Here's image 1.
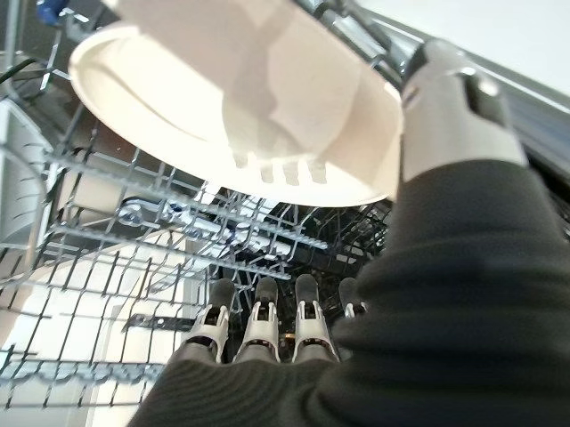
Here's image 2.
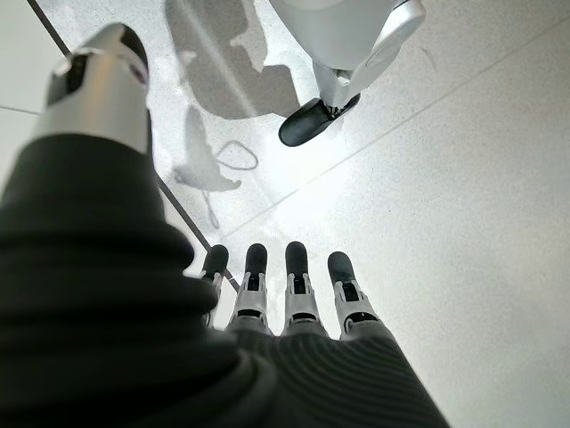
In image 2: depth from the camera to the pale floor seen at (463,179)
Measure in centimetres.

Roughly 49.7 cm.

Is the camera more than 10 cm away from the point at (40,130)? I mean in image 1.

Yes

